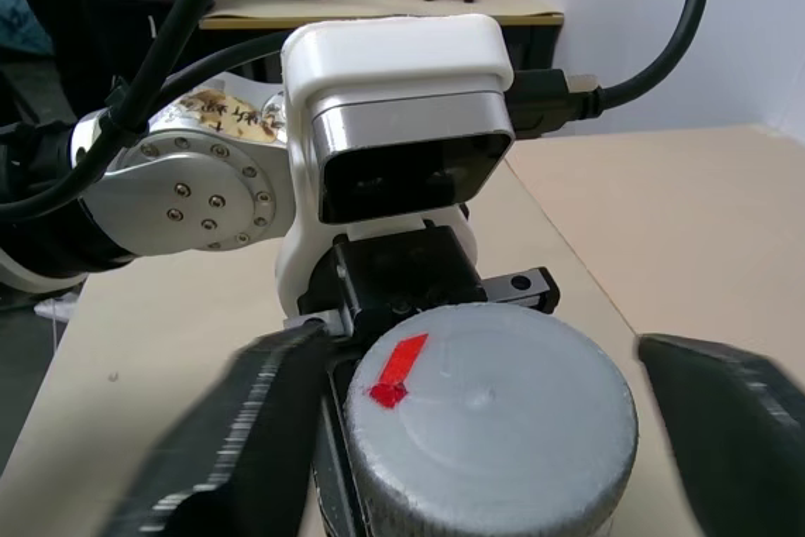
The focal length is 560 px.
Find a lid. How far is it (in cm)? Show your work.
Pixel: (487, 426)
Opposite edges: (350, 434), (636, 434)
Span in pixels = 636 - 350 = 286 px
Physical span: about 4.6 cm
Distance = focal length * physical span / span in pixels = 560 * 4.6 / 286 = 9.0 cm
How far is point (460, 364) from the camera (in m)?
0.098
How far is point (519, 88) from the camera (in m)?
0.127
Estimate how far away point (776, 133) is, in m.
0.756
